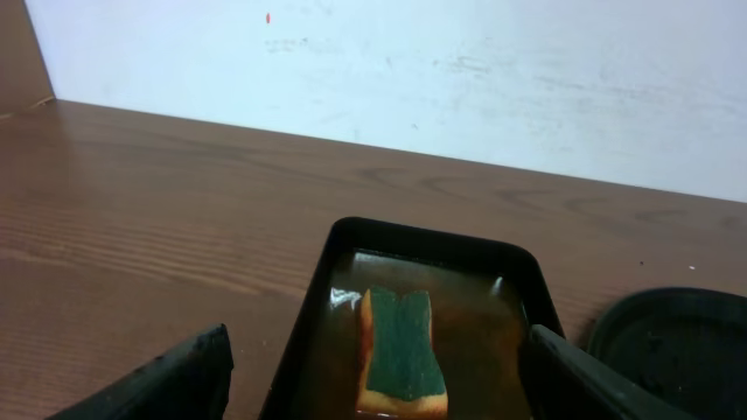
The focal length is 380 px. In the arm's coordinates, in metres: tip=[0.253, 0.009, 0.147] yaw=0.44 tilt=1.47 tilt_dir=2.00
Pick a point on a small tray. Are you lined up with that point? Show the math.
Small tray: pixel (479, 274)
Where the gripper would land if lowered vertically: below the image
Error right in the image: about 0.119 m
Error up in the image: about 0.213 m
Image right, in the arm's axes = (cos(yaw), sin(yaw)) = (cos(0.44), sin(0.44)) = (0.905, 0.426)
Image up, in the arm's axes = (-sin(yaw), cos(yaw)) = (-0.426, 0.905)
Move = error right * image right + error up * image up = 0.119 * (0.905, 0.426) + 0.213 * (-0.426, 0.905) = (0.017, 0.243) m
Target = tip + move = (0.253, 0.009) + (0.017, 0.243) = (0.270, 0.252) m
Distance to move = sqrt(0.017^2 + 0.243^2) = 0.244 m
Lined up (within 0.02 m)? 0.244 >= 0.02, so no
